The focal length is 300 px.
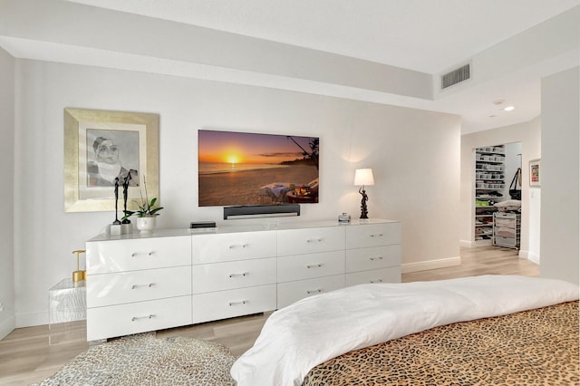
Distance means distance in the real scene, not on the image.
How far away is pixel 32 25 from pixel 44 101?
0.63 m

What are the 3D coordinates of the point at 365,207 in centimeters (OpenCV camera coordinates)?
(96, 18, 374)

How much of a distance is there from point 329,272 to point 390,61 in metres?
2.51

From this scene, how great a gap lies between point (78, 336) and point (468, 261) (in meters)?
5.35

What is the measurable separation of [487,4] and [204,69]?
249 cm

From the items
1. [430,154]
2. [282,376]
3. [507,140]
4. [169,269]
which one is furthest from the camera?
[507,140]

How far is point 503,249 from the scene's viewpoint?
5953 mm

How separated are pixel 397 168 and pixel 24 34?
13.6 ft

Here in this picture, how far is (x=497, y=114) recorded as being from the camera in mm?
4562

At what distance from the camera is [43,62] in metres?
2.61

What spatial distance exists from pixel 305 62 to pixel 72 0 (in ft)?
6.67

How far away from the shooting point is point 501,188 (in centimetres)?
696

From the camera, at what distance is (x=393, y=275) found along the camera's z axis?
351cm

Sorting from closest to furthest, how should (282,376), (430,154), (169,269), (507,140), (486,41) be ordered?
(282,376) < (169,269) < (486,41) < (430,154) < (507,140)

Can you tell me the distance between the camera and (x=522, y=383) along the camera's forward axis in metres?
0.84

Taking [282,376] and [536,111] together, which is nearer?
[282,376]

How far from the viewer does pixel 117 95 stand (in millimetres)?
2818

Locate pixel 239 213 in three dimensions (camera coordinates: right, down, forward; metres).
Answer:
(-0.56, 0.23, 3.26)

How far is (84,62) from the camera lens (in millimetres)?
2652

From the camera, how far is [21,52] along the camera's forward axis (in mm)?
2449

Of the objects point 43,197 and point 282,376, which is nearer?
point 282,376

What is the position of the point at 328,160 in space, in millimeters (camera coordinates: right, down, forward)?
(490, -409, 3752)

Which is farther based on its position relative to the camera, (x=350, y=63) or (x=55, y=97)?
(x=350, y=63)
